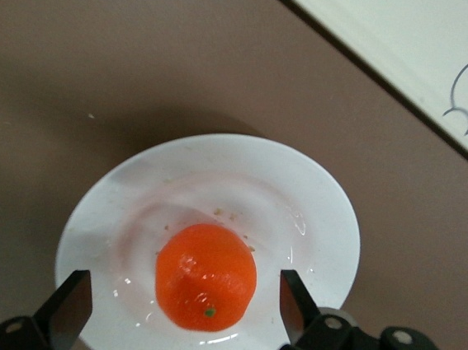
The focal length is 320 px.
side offset from the fingertips to the plate at (106, 193): 5.6 centimeters left
the orange at (205, 277) lateral displacement from the fingertips: 1.0 centimeters right
fingertip advance needed to reach the plate at (106, 193): 5.0 centimeters
